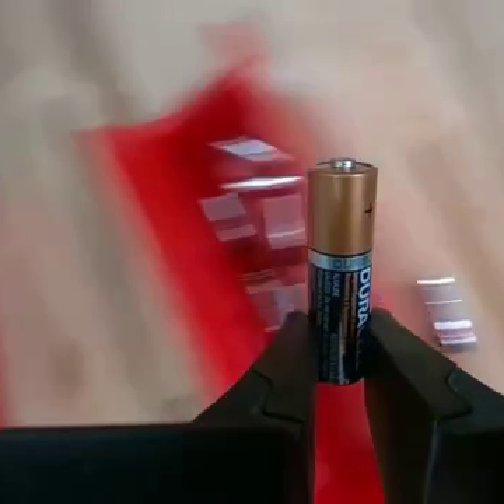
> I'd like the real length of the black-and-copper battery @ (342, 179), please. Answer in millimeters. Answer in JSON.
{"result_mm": 46}
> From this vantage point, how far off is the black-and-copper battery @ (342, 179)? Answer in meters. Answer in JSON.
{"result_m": 0.09}
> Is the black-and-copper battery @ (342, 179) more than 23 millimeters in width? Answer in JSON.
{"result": false}
